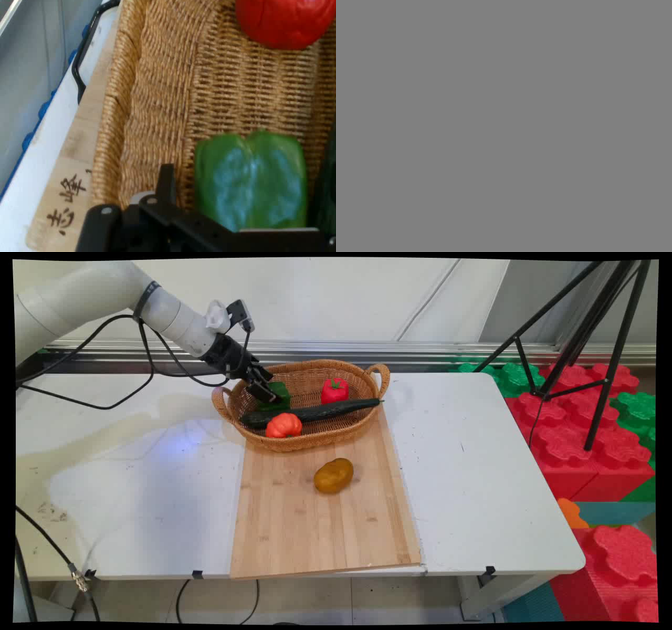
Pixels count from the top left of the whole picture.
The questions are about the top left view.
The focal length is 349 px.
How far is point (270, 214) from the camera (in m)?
0.21
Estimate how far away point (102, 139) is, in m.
0.20
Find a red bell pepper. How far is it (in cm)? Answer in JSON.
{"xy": [289, 7], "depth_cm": 23.6}
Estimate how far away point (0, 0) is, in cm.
38.6
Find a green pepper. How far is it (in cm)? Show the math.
Location: (250, 186)
Edges: (194, 185), (306, 177)
Size in the image = sqrt((306 - 194)^2 + (185 - 177)^2) = 112 px
Actual size ≈ 7.1 cm
Distance from the camera = focal length * actual size / size in the image = 349 * 7.1 / 112 = 22.1 cm
